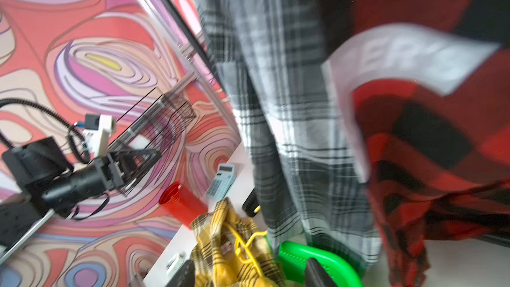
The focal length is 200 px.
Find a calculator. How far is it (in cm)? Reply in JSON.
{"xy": [225, 177], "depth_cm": 82.7}
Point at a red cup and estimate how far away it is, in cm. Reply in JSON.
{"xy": [180, 202], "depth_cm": 69.5}
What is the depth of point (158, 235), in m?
0.827
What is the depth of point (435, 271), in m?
0.312
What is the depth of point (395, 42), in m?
0.092
